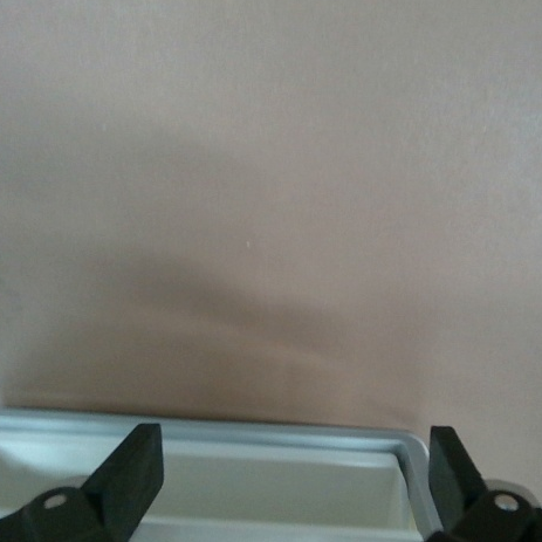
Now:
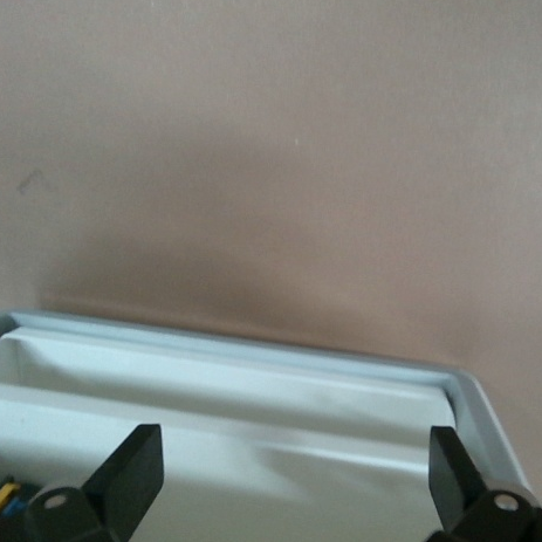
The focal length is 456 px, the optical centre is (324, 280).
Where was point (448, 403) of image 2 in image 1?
[401, 470]
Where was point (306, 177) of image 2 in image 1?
[258, 274]
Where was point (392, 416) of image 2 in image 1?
[351, 484]
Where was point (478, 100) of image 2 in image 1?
[407, 203]
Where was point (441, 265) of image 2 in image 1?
[386, 344]
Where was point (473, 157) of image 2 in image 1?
[407, 251]
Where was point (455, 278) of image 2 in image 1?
[399, 354]
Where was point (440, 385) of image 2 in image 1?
[393, 451]
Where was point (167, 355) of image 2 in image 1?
hidden
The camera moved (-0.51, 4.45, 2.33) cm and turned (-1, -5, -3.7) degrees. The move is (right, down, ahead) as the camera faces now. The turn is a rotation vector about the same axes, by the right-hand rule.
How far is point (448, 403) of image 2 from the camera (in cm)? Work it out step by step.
Match in image 1: (401, 470)
Lens distortion: small
Corrected for the turn = (401, 470) rotated by (1, 5, 3.7) degrees = (429, 470)
Shift in y = 470 - 403 = 67 px
Pixels from centre = 470 - 280 = 190 px
Depth = (focal length × move down - pixels from centre × move ahead) / shift = (456 × 4.45 - 190 × 2.33) / 67 = (2029.2 - 442.7) / 67 = 1586.5 / 67 = 23.7 cm
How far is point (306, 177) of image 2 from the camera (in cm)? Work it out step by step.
Match in image 1: (258, 274)
Lens distortion: small
Corrected for the turn = (258, 274) rotated by (1, 5, 3.7) degrees = (299, 263)
Shift in y = 263 - 177 = 86 px
Pixels from centre = 263 - 280 = -17 px
Depth = (focal length × move down - pixels from centre × move ahead) / shift = (456 × 4.45 - (-17) × 2.33) / 86 = (2029.2 - (-39.61)) / 86 = 2068.81 / 86 = 24.1 cm
